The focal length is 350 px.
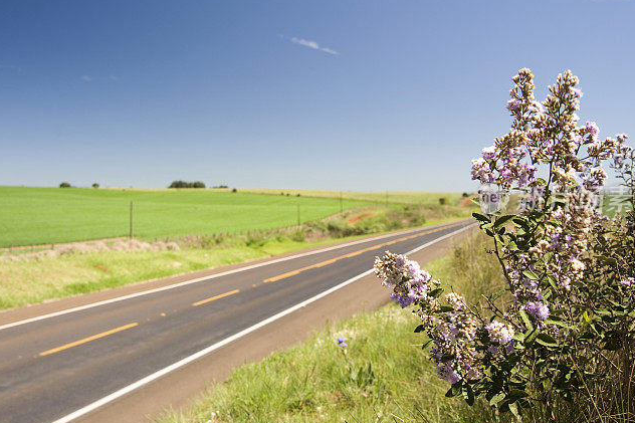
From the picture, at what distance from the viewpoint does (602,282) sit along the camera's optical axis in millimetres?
3219

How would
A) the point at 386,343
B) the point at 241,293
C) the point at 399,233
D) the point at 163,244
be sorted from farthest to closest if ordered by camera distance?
the point at 399,233, the point at 163,244, the point at 241,293, the point at 386,343

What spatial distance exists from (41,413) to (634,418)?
7590mm

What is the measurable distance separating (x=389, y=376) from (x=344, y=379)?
0.63 m

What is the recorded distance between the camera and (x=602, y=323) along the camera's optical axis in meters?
2.31

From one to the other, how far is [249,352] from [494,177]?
24.0 feet

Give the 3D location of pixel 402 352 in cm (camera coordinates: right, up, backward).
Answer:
(130, -217, -553)

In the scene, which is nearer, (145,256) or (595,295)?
(595,295)

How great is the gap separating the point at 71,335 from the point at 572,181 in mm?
10816

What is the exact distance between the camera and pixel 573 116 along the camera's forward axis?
2159 mm

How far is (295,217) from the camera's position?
156 feet

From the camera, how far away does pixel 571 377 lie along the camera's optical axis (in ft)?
7.01

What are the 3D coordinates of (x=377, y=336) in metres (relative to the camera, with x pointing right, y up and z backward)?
(1.12, -2.36, -6.75)

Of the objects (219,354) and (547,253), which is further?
(219,354)

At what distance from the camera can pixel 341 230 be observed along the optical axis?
117ft

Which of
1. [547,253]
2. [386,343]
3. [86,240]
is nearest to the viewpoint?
[547,253]

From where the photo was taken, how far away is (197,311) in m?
10.9

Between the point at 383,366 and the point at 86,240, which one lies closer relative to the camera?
the point at 383,366

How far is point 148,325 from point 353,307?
20.2 ft

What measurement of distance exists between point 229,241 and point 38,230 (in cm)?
1910

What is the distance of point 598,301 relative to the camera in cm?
240

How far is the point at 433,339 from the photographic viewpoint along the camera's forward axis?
91.7 inches

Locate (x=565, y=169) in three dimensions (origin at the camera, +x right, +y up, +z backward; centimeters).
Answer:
(152, 26, -222)
